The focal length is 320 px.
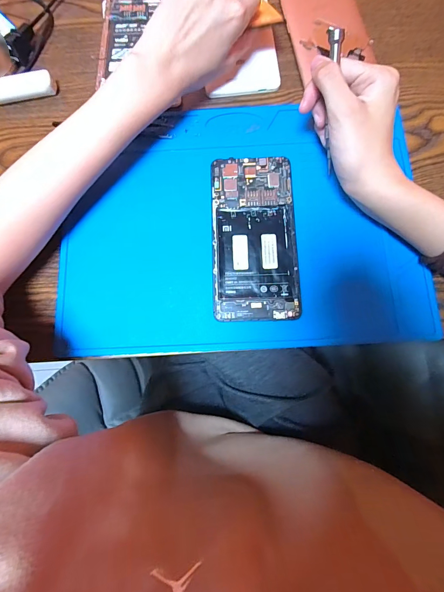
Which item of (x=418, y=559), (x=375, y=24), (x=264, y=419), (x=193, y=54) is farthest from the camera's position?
(x=264, y=419)

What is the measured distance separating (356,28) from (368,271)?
9.67 inches

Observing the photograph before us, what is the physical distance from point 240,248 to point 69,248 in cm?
15.4

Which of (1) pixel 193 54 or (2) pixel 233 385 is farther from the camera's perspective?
(2) pixel 233 385

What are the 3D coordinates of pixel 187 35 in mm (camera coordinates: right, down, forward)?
(-28, -209, 230)

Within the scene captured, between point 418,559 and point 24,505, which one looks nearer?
point 24,505

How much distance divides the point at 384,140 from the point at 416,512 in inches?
11.79

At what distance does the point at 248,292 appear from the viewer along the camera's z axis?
0.27 metres

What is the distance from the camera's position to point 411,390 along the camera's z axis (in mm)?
491

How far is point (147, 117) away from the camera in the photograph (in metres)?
0.25

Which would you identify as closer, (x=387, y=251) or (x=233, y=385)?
(x=387, y=251)

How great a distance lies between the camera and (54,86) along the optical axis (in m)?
0.30

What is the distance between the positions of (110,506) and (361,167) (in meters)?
0.29

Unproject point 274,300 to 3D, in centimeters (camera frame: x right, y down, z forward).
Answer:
(4.4, 0.1, 26.9)

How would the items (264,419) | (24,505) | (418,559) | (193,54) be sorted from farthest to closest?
(264,419)
(418,559)
(193,54)
(24,505)

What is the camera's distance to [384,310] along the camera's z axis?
0.27 meters

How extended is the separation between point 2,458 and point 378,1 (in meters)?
0.50

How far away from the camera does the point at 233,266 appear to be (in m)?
0.27

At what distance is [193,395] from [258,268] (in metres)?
0.30

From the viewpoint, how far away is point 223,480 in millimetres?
357

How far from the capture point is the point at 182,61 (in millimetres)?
237

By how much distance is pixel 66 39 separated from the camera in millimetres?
313

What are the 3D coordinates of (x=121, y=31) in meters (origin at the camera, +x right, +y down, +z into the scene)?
(-0.105, -0.277, 0.298)
